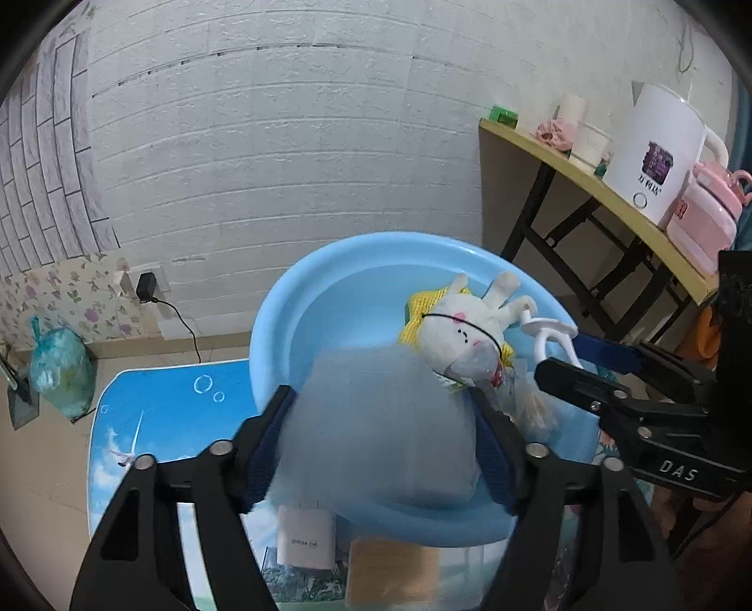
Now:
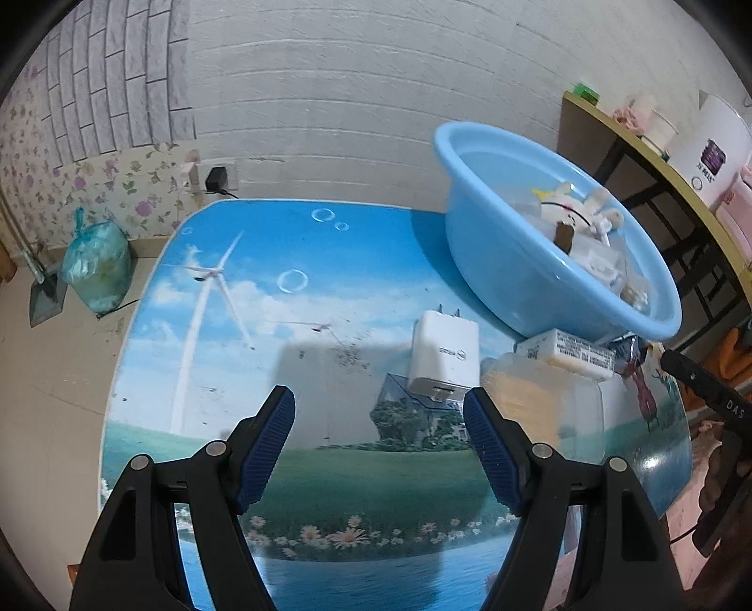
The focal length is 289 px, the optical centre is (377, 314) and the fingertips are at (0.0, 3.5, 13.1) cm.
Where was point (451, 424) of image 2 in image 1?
[325, 581]
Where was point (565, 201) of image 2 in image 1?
[457, 308]
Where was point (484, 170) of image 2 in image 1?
[352, 295]
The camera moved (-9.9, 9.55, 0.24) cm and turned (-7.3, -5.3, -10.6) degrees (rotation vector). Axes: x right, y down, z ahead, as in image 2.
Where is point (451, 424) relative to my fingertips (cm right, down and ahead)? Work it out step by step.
Match in image 1: (325, 581)
Lens distortion: too large to triangulate
Depth by eye ≈ 15.8 cm
Right of the camera ≈ 4.4 cm
Down from the camera ≈ 6.5 cm
Offset = (right, down, depth) - fingertips = (4.4, 6.5, 15.8) - (0.0, 3.5, 13.1) = (4.4, 3.0, 2.7) cm
If I closed now, would that point be between the fingertips? no
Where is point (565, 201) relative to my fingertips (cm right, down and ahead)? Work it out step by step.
Match in image 1: (457, 308)
Lens distortion: too large to triangulate
Depth by eye ≈ 23.5 cm
Right of the camera ≈ 19.4 cm
Down from the camera ≈ -11.6 cm
Offset = (right, down, depth) - fingertips = (19.4, -11.6, 23.5) - (0.0, 3.5, 13.1) = (19.4, -15.1, 10.4) cm
If I closed now, would that point be between the fingertips? no
